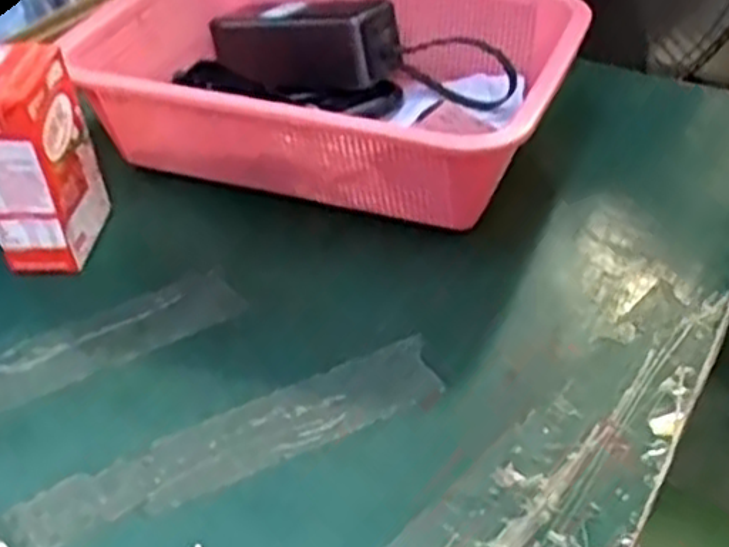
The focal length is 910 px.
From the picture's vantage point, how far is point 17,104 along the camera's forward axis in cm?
47.5

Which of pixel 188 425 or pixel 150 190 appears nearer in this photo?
pixel 188 425

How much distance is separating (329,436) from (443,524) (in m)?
0.073

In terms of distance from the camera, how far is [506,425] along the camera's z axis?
43.1cm

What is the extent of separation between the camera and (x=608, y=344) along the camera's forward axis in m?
0.468

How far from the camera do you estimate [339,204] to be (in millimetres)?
557

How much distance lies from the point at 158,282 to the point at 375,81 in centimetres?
20.0

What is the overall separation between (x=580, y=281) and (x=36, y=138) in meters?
0.297

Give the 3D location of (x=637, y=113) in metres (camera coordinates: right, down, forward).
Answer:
(0.198, -0.116, 0.658)

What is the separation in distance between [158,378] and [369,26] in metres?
0.274

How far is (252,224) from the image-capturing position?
564 millimetres

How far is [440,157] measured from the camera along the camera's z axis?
1.583 feet

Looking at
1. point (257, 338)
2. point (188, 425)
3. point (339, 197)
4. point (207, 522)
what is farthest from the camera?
point (339, 197)

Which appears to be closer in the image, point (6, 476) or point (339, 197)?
point (6, 476)

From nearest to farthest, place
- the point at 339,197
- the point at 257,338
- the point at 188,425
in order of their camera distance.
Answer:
the point at 188,425
the point at 257,338
the point at 339,197

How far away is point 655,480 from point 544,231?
19.2 cm

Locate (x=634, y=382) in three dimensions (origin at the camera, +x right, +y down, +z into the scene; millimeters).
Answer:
(135, 54, 446)

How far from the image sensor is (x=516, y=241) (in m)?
0.539

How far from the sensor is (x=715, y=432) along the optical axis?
1268 millimetres

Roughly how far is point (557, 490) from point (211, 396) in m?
0.174

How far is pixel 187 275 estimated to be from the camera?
1.720ft

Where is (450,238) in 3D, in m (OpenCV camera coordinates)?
(0.050, -0.020, 0.533)

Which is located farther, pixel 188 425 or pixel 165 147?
pixel 165 147
